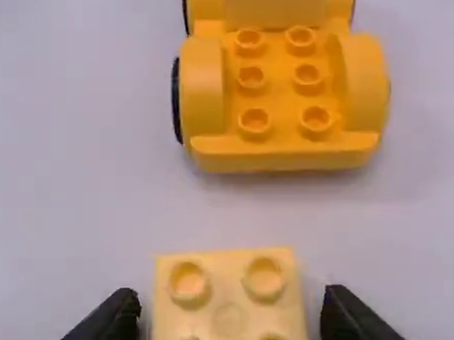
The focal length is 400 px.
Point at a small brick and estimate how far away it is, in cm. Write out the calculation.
Position in the image: (230, 332)
Edges: (151, 324), (306, 324)
Apparent size = 306 − 151 = 155 px
Real size ≈ 3.2 cm
Distance = focal length × real size ÷ apparent size = 400 × 3.2 ÷ 155 = 8.3 cm
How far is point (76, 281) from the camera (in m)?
0.107
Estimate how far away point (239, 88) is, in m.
0.113
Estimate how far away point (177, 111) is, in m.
0.111
